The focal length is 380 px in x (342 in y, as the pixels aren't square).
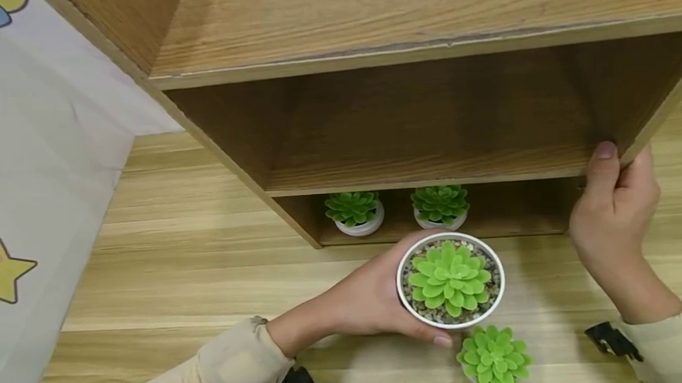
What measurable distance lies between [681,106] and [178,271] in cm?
71.9

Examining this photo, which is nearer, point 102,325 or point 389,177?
point 389,177

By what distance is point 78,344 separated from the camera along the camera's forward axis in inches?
20.66

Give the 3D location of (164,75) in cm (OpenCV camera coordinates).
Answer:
(-9.8, -7.3, 23.6)

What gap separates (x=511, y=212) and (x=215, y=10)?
37.7 centimetres

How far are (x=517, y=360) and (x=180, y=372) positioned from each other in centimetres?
29.3

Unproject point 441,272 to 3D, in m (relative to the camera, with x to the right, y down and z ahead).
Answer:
(0.080, 0.072, 0.297)

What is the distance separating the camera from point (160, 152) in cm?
67.7

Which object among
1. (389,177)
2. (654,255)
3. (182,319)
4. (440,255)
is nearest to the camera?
(440,255)

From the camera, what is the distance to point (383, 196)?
479 mm

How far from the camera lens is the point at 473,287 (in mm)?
290

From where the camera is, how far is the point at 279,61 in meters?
0.22

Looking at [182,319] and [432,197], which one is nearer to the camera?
[432,197]

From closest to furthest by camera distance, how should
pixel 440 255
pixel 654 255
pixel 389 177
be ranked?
pixel 440 255
pixel 389 177
pixel 654 255

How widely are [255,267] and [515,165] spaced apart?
0.36 metres

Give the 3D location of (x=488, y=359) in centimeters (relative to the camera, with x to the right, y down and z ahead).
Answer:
(13.2, 16.8, 32.5)

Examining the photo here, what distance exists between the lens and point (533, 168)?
31.0 cm

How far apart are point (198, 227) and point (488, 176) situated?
16.78 inches

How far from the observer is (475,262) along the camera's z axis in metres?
0.30

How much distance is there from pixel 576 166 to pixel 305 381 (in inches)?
13.43

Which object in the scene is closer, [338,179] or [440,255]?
[440,255]

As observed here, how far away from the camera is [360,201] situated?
43.5 centimetres

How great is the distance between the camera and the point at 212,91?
11.55 inches
